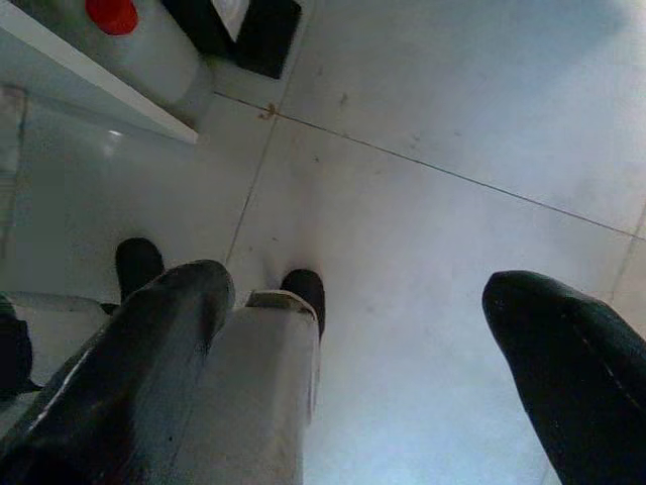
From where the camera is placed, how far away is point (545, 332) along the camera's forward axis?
76 millimetres

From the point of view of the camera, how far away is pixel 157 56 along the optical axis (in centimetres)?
48.3

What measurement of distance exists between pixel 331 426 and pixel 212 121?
0.506 metres

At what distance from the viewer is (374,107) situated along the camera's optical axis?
617 mm

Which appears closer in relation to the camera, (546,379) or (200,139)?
(546,379)

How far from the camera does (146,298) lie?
7.5 cm

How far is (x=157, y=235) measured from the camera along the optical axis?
0.636 meters

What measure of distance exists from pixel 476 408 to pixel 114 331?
2.189 feet

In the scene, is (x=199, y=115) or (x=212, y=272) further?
(x=199, y=115)

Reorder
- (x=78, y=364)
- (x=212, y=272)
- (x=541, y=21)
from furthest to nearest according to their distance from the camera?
(x=541, y=21) > (x=212, y=272) > (x=78, y=364)

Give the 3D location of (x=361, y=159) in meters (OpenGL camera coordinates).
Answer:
(0.060, 0.120, -0.621)

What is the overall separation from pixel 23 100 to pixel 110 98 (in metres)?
0.305

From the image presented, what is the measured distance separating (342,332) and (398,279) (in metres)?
0.119

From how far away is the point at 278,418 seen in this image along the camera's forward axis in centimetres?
13.6

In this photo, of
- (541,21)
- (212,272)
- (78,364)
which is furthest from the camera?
(541,21)

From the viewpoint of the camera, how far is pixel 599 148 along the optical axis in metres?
0.612

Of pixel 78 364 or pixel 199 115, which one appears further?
pixel 199 115

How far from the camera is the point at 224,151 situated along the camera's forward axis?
629 millimetres

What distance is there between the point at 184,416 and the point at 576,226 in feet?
2.218

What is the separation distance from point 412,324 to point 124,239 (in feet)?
1.516

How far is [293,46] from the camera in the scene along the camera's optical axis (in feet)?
2.018

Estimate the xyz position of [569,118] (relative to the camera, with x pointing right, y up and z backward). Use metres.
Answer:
(0.370, 0.178, -0.609)

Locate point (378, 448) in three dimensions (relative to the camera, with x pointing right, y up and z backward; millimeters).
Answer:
(87, -326, -637)
